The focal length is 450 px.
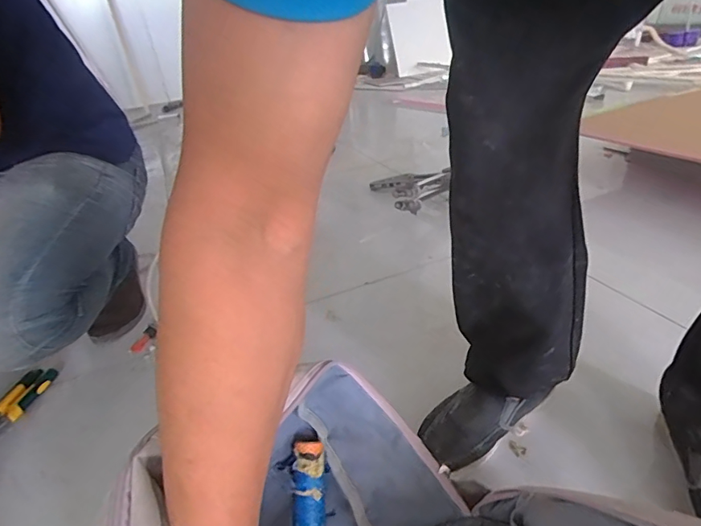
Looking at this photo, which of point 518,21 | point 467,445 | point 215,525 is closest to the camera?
point 215,525

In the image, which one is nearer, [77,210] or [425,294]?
[77,210]

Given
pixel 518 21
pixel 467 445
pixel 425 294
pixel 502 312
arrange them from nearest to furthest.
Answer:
pixel 518 21, pixel 502 312, pixel 467 445, pixel 425 294

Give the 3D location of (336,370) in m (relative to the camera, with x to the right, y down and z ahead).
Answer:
(-0.011, 0.088, 0.369)

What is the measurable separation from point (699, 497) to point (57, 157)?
3.070 ft

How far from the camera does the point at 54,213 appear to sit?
1.989ft

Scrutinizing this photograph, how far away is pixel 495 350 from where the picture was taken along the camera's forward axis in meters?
0.559

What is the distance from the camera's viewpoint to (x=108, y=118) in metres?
0.797

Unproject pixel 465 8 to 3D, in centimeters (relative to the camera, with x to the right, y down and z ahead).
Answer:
(9.5, -21.0, 37.0)

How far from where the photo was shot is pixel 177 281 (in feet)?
0.725

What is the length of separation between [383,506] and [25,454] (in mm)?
563

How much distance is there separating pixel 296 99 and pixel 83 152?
68.4cm

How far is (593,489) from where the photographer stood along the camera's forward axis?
588mm

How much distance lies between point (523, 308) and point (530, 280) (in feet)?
0.114

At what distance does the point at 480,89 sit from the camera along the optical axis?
357 mm

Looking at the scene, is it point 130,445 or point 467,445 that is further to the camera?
point 130,445

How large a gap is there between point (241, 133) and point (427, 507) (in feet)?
1.063

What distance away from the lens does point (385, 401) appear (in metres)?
0.376

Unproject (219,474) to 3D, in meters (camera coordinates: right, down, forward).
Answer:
(-0.066, 0.107, 0.229)

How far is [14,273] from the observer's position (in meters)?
0.546

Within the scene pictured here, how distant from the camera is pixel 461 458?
0.553 m

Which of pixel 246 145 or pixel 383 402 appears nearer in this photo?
pixel 246 145

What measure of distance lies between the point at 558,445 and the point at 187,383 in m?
0.589
